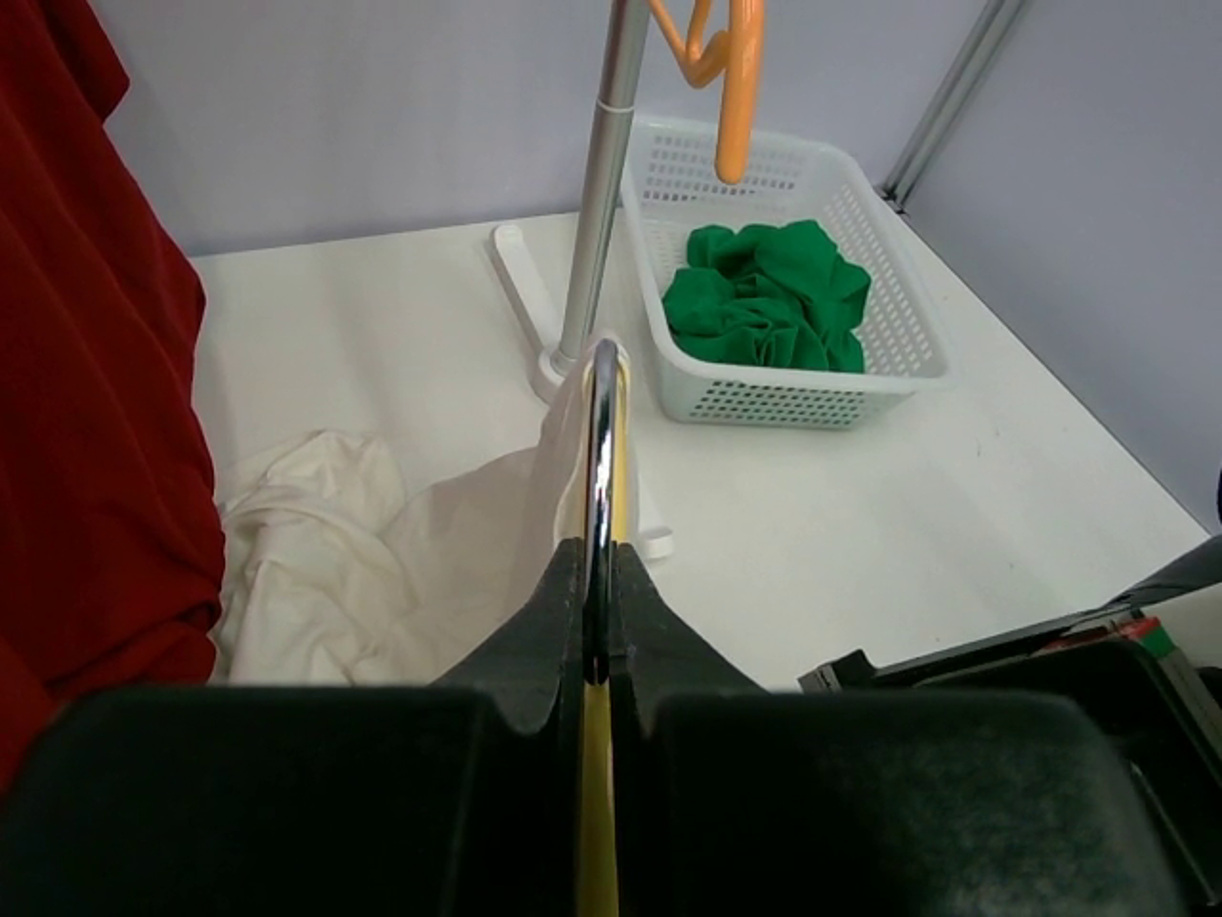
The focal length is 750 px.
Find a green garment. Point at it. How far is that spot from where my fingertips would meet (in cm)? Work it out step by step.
Where the fingertips would meet: pixel (604, 562), depth ~ 14.9 cm
Green garment: pixel (766, 295), depth ~ 63.1 cm
Ahead = object depth - fingertip depth = 63.1 - 14.9 = 48.2 cm
Right of the fingertips ~ 13.1 cm
Down from the fingertips ~ -16.4 cm
Total distance = sqrt(ahead**2 + right**2 + down**2) = sqrt(48.2**2 + 13.1**2 + (-16.4)**2) = 52.6 cm
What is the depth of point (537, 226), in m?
0.76
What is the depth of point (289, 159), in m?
0.61
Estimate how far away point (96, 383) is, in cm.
35.4
